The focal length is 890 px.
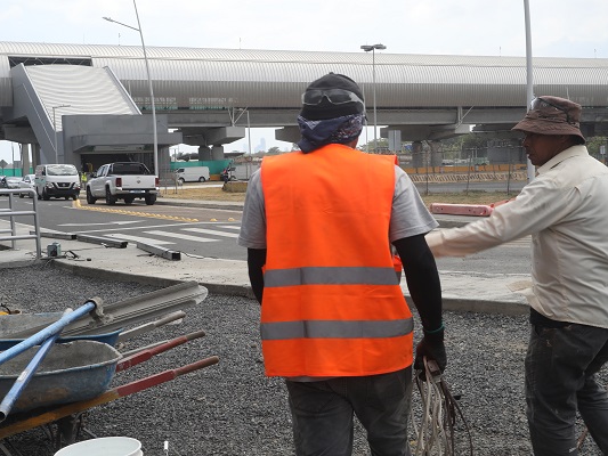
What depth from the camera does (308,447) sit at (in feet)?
10.3

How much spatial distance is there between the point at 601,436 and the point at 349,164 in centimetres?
198

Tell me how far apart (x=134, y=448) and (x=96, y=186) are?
3529cm

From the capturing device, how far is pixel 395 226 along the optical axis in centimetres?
307

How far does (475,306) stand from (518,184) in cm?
3731

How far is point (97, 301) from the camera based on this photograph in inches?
183

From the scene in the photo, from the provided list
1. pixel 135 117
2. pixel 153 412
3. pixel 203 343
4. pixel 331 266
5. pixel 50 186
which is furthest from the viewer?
pixel 135 117

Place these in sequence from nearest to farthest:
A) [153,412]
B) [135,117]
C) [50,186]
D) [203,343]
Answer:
[153,412] → [203,343] → [50,186] → [135,117]

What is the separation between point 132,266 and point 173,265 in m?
0.59

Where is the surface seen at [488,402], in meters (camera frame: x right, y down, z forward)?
(1.16, 1.10, 5.58)

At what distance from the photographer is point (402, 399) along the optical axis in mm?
3199

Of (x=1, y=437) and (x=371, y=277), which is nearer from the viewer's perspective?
(x=371, y=277)

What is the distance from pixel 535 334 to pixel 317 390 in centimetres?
121

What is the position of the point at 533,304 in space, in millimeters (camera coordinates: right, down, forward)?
(1003, 337, 3885)

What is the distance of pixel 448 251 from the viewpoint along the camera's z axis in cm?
377

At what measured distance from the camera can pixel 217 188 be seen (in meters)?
57.0

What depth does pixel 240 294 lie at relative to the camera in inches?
395

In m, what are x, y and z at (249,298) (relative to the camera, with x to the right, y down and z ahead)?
(-0.61, 0.78, 9.85)

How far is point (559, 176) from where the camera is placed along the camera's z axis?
3.72 meters

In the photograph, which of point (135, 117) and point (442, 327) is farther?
point (135, 117)

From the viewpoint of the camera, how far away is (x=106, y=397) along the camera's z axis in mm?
4553

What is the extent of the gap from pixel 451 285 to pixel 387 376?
665 centimetres

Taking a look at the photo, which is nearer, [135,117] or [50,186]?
[50,186]
